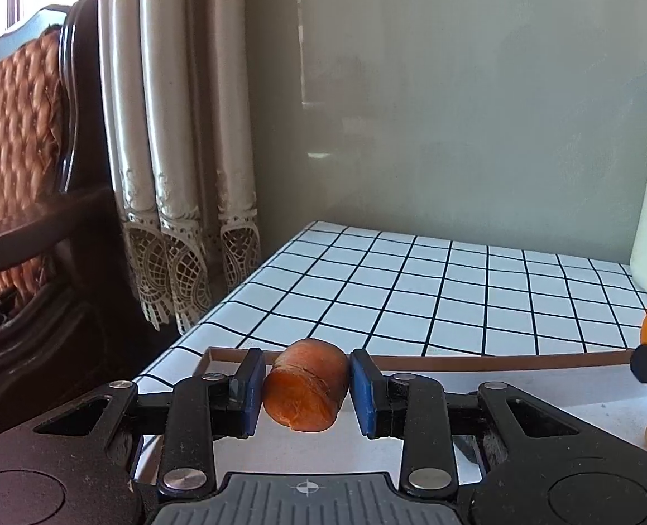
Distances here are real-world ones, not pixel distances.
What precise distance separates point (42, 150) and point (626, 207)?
86.1 centimetres

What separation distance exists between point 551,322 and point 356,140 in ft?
1.127

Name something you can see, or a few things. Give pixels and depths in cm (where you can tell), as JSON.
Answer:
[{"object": "white tray", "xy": [418, 364]}, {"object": "reddish-orange wrinkled fruit", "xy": [306, 385], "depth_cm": 12.7}]

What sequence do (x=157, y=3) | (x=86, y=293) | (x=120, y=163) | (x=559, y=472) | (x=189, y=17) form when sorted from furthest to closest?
(x=86, y=293), (x=120, y=163), (x=189, y=17), (x=157, y=3), (x=559, y=472)

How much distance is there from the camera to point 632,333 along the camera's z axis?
318 mm

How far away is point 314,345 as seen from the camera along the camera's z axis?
0.143m

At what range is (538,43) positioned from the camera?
1.354ft

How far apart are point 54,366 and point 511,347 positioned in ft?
1.992

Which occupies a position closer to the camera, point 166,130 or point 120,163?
point 166,130

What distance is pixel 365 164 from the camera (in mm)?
558

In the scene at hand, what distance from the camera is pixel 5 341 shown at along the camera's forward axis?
0.478 metres

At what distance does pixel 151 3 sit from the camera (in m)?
0.407

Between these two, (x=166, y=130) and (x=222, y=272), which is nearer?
(x=166, y=130)

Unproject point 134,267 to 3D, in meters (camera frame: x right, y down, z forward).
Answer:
(-0.277, 0.008, 0.570)

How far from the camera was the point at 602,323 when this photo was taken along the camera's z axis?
33.8 centimetres

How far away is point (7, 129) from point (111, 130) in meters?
0.301

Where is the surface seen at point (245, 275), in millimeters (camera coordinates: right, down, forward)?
(-113, 19, 596)

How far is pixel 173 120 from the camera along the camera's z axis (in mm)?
474
